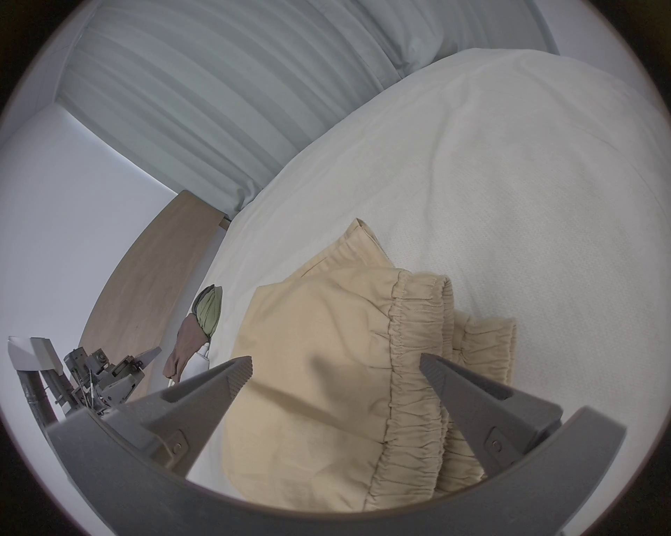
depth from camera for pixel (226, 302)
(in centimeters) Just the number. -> 43.6
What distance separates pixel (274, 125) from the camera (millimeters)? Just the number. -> 862
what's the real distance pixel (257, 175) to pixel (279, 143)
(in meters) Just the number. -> 0.271
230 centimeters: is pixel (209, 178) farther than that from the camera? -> No.
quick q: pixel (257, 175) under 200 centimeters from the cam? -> Yes.
